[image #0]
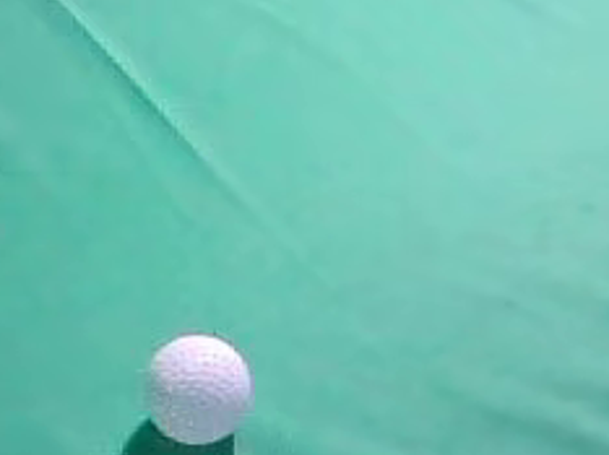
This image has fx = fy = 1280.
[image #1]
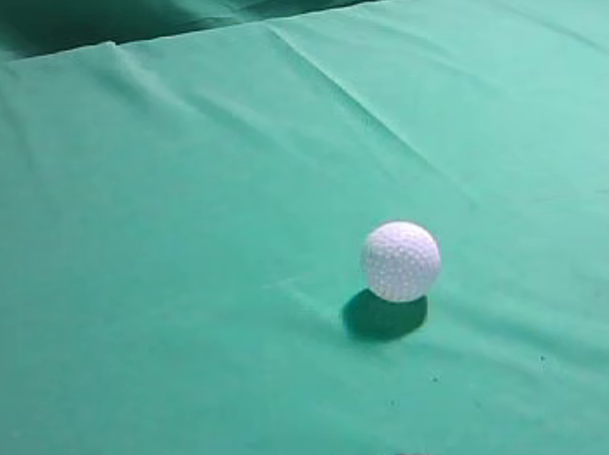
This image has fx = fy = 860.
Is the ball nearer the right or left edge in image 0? left
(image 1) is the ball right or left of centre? right
